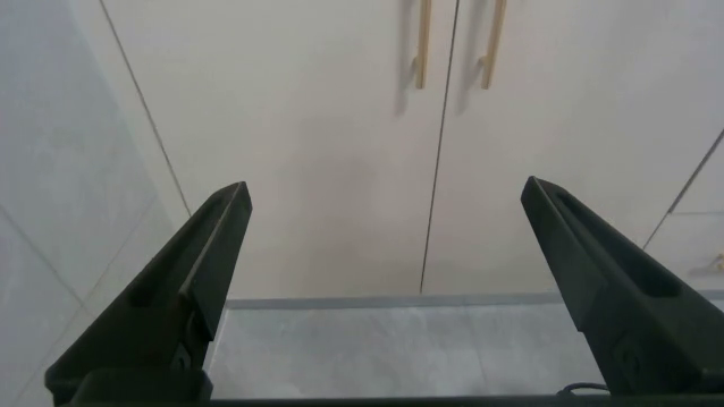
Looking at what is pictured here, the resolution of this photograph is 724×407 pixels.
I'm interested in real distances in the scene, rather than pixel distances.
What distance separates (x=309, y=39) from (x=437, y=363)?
24.60 inches

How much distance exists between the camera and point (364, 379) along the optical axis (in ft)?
2.291

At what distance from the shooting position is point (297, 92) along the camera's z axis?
44.4 centimetres

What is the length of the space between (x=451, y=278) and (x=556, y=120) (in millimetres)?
334

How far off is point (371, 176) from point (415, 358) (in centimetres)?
41.3

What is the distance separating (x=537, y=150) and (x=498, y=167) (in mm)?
55

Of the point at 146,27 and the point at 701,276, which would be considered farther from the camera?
the point at 701,276

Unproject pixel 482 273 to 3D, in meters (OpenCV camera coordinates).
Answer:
(0.223, 0.131, 0.672)

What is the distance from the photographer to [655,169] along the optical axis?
0.524 metres

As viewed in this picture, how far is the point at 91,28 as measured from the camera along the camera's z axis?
0.394 m

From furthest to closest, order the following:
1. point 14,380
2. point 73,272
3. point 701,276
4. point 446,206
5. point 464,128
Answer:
point 701,276, point 446,206, point 464,128, point 73,272, point 14,380

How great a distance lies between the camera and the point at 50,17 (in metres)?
0.356

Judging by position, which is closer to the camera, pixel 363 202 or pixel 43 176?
pixel 43 176

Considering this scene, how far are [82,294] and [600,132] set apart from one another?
66.6 cm

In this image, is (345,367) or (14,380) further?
(345,367)

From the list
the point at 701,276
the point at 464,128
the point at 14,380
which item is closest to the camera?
the point at 14,380

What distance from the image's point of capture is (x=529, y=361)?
0.715 metres

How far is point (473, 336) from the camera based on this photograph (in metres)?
0.752

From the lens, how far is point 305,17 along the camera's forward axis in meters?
0.393

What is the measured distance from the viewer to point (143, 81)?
1.413 feet

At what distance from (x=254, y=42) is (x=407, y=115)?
200 millimetres

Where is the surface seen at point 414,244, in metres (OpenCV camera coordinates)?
(0.088, 0.070, 0.618)

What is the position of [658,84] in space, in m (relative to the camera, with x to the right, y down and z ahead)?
(0.365, -0.147, 0.444)
